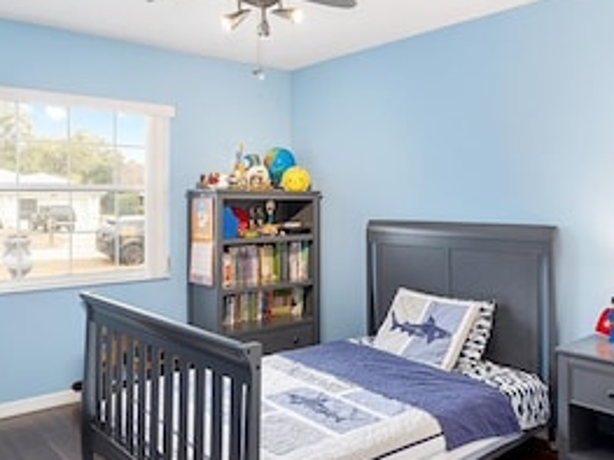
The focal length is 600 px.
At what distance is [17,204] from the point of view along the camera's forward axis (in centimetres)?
416

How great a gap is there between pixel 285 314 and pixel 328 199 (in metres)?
1.00

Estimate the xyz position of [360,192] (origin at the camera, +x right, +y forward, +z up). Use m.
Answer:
(0.44, 4.67, 0.30)

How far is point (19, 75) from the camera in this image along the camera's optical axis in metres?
4.00

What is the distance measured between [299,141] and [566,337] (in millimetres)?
2815

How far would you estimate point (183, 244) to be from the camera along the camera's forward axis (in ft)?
15.6

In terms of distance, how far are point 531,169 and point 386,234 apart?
3.89 ft

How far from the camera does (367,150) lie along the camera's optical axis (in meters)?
4.58

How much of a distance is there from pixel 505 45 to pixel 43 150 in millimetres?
3116

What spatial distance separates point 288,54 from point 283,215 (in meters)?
1.32

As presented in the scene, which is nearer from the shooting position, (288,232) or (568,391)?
(568,391)

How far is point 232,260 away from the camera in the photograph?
455cm

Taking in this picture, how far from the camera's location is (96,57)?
4.29m

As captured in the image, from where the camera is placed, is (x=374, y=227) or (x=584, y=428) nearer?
(x=584, y=428)

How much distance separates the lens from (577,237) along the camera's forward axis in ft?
10.7

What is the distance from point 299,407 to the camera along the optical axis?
2.88 metres

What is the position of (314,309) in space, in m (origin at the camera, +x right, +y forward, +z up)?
(0.08, 4.91, -0.63)

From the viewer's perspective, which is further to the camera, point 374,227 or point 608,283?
point 374,227

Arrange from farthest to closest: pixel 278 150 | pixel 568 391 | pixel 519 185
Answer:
pixel 278 150
pixel 519 185
pixel 568 391

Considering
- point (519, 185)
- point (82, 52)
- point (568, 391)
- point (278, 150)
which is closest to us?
point (568, 391)

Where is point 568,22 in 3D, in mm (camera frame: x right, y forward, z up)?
(1485, 3239, 1177)

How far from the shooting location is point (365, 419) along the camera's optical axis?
8.90 ft

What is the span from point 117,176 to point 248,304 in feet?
4.46
